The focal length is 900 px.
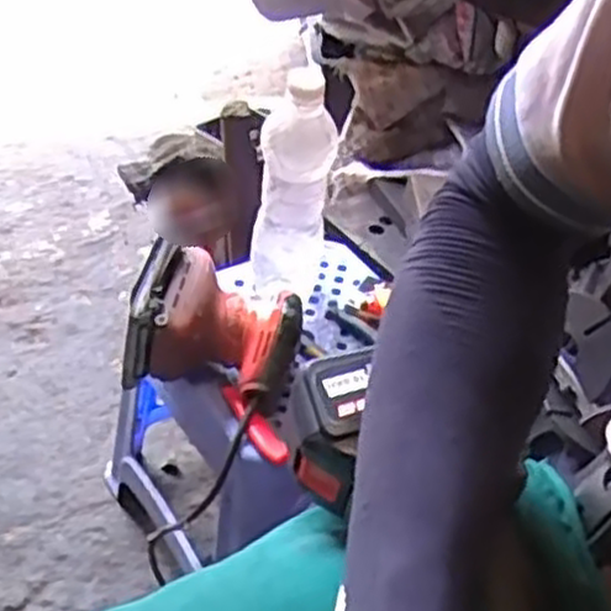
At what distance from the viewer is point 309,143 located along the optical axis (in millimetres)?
693

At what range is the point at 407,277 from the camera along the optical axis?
405mm

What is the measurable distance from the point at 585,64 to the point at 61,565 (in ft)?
2.40

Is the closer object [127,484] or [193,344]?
[193,344]

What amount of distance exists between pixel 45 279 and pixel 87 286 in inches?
2.25

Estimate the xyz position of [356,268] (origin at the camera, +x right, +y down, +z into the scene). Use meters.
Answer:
(0.047, -0.035, 0.836)

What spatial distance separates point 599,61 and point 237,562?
10.33 inches

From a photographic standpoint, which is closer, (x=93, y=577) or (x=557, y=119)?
(x=557, y=119)

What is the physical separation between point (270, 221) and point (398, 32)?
0.55 meters

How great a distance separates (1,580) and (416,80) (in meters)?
0.78

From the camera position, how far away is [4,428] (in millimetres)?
989

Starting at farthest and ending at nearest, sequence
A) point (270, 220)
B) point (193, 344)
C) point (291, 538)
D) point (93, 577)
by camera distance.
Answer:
point (93, 577)
point (270, 220)
point (193, 344)
point (291, 538)

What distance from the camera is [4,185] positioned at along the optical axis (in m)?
1.28

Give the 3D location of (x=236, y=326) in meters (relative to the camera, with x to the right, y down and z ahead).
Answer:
(-0.054, 0.016, 0.702)

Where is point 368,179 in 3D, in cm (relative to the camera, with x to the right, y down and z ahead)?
(8.1, -16.3, 116.6)

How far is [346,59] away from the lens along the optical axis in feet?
4.04

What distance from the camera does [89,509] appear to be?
92.6 cm

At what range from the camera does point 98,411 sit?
1.01 meters

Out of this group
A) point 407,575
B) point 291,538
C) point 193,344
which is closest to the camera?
point 407,575

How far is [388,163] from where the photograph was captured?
117.3 cm

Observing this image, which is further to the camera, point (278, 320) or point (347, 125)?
point (347, 125)

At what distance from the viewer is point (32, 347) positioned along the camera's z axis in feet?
3.57

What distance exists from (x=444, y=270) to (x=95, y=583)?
61.6 cm
